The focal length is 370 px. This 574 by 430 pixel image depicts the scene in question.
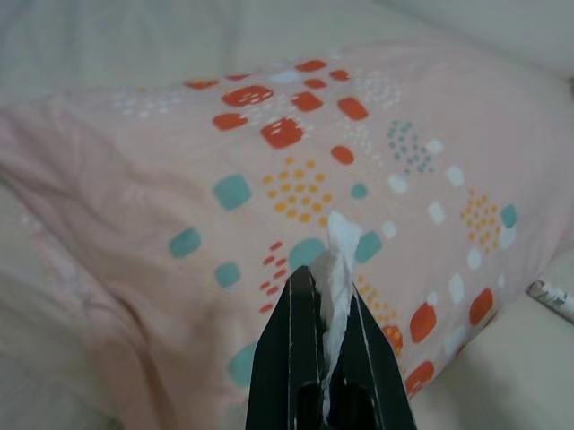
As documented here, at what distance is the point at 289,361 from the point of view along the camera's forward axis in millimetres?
71

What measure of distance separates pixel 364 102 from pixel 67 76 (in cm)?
37.5

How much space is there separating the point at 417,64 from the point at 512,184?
0.563 ft

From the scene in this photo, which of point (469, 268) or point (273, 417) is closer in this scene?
point (273, 417)

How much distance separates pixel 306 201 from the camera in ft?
0.866

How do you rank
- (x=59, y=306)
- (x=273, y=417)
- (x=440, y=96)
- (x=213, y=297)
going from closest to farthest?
(x=273, y=417) < (x=213, y=297) < (x=59, y=306) < (x=440, y=96)

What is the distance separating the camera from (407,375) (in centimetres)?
26.9

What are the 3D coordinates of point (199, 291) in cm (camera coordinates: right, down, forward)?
(-5.8, 5.0, 23.4)

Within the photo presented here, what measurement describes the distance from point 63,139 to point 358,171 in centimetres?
22.8

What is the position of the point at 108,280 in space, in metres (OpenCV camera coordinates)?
(-0.141, 0.051, 0.282)

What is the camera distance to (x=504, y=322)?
1.301 ft

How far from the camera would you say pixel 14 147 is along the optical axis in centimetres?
29.1

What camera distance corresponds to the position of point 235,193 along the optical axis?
10.06 inches

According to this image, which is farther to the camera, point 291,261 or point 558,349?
point 558,349

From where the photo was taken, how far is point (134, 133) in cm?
27.1

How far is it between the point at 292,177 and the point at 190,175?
0.241ft

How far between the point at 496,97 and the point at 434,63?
8.3cm

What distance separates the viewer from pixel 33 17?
510 millimetres

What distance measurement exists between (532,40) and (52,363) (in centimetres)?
108.9

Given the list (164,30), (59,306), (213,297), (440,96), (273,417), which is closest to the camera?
(273,417)

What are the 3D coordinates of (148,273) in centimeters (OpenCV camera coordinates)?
(-9.6, 4.0, 24.8)

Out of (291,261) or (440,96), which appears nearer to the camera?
(291,261)

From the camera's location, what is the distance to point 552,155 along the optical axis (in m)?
0.415
